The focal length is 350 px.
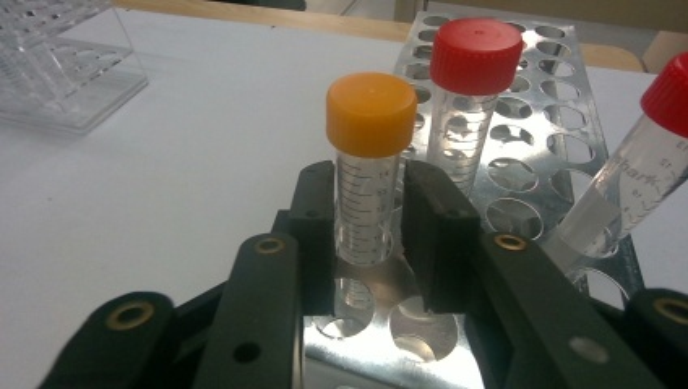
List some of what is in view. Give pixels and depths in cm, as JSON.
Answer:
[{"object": "orange-capped tube", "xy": [370, 114], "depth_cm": 7.5}, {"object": "metal rack", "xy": [550, 122], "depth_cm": 16.1}]

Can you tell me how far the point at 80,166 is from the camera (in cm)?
25.2

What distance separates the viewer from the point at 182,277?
192 mm

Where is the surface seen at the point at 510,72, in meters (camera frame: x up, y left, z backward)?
(0.029, -0.040, -0.084)

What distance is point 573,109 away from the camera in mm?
167

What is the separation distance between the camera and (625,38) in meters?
1.84

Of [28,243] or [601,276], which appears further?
[28,243]

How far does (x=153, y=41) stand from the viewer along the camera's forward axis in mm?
384

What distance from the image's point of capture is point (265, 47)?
1.214 ft

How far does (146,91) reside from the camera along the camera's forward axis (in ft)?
1.04

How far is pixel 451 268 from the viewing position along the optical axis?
0.250 feet

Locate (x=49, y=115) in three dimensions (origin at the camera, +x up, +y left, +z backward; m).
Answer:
(0.063, 0.234, -0.279)

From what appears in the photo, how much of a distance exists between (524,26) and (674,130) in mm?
185

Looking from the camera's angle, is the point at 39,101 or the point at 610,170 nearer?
the point at 610,170

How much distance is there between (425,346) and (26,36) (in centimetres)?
30.8

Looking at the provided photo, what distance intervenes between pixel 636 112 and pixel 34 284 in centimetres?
44.1

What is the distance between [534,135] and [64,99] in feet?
1.05

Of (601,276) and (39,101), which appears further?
(39,101)
